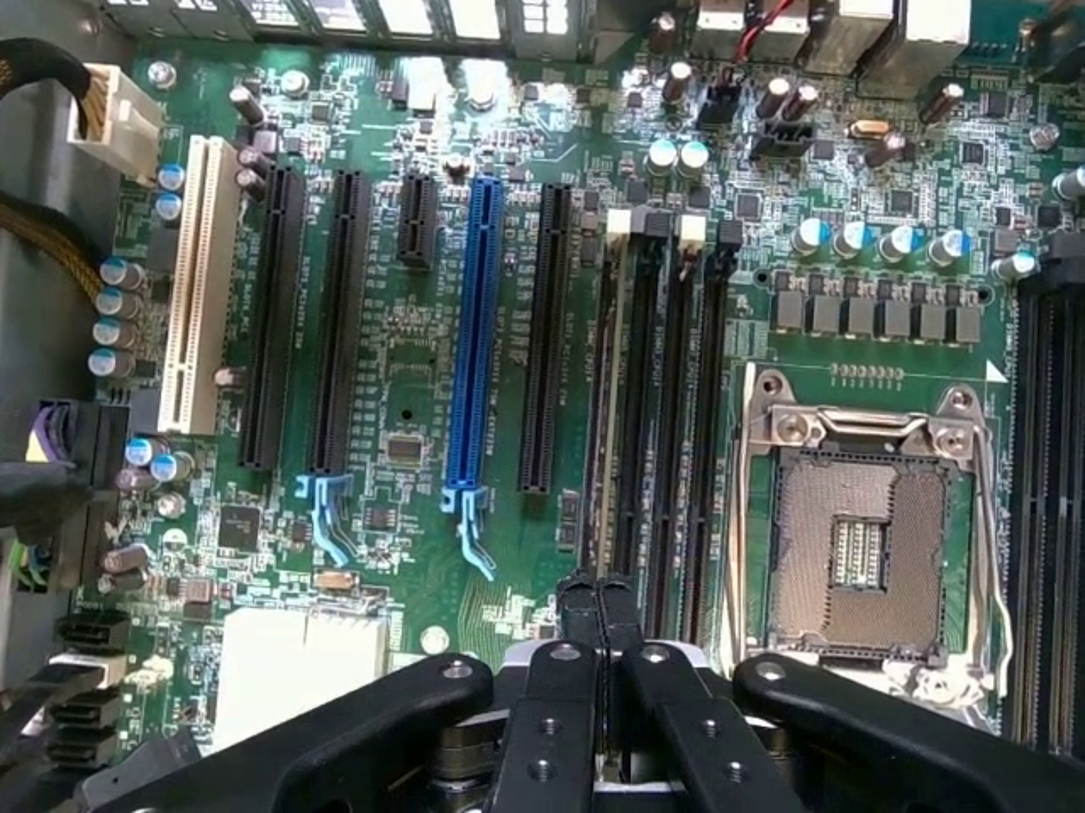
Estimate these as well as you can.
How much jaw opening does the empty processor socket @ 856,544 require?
4.8 centimetres
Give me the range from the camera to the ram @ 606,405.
19.6 centimetres
